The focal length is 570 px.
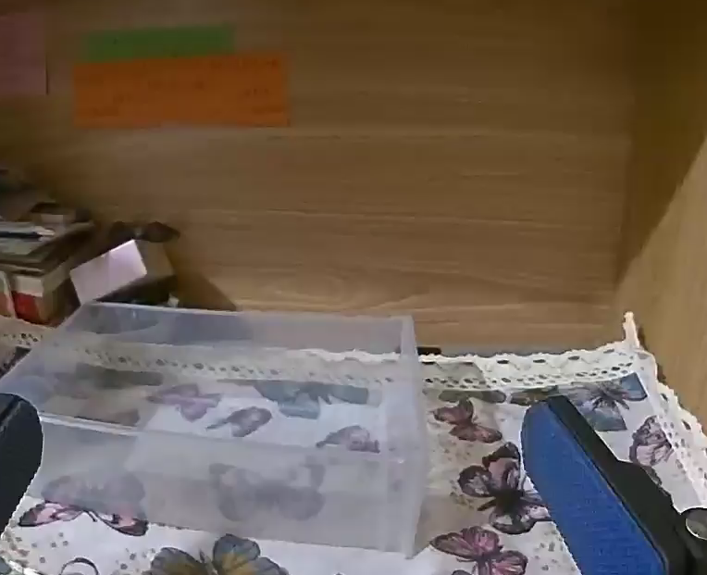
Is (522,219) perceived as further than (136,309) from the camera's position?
Yes

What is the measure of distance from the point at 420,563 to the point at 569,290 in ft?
1.054

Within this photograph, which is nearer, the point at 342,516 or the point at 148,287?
the point at 342,516

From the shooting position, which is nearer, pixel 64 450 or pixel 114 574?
pixel 114 574

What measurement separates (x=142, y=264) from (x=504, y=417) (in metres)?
0.316

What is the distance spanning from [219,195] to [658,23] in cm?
41.5

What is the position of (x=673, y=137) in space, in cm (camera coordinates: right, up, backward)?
(25.5, 11.1, -38.8)

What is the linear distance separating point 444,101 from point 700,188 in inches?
8.80

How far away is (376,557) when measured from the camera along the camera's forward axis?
0.292 metres

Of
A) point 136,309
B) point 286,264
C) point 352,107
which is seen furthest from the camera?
point 286,264

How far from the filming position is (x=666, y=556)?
0.062 m

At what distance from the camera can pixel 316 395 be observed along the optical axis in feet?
1.454

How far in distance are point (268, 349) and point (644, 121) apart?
1.231 ft

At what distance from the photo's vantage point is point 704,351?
1.122 ft

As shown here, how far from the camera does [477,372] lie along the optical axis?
18.44 inches

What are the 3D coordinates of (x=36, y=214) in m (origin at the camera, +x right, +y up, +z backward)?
(-0.286, 0.064, -0.458)

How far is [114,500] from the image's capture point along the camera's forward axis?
29.7cm

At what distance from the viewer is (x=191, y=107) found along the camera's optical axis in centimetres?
47.1

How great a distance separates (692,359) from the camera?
357 mm

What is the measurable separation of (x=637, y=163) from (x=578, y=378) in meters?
0.194

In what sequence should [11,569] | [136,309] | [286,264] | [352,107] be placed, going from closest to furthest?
1. [11,569]
2. [136,309]
3. [352,107]
4. [286,264]

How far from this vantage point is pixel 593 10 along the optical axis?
422 millimetres

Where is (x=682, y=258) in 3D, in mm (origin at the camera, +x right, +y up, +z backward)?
(250, 17, -381)
